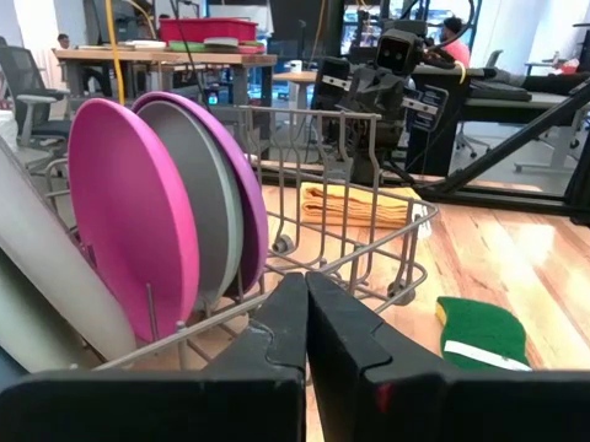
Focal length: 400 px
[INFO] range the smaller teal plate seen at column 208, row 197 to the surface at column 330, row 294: 21.4 centimetres.
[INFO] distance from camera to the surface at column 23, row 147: 298.3 centimetres.
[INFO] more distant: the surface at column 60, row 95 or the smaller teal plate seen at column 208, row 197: The surface at column 60, row 95.
